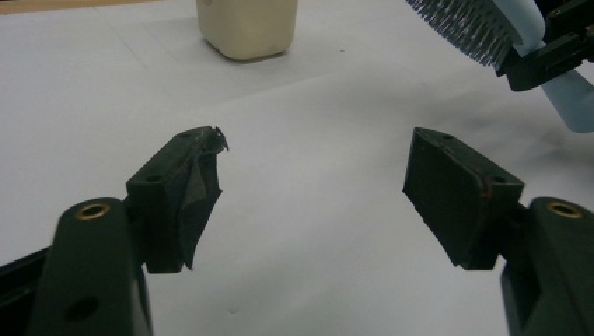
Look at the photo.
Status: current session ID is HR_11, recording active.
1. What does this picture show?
It shows a white tabletop seen between two dark gripper jaws, with a brush at the upper right and part of a container at the top.
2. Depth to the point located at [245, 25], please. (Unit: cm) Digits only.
26.9
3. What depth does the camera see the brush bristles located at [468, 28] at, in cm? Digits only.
18.2
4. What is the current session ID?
The current session ID is HR_11.
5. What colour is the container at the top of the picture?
The container is cream or beige.
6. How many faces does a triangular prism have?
Five faces
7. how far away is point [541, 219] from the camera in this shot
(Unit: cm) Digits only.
6.6
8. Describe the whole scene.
Two dark gripper fingers reach in from the left and right over a pale, mostly empty work surface. At the upper right, a light blue brush with many bristles is next to a black mechanical part that seems to be holding it. The lower part of a light-coloured container stands near the top edge.
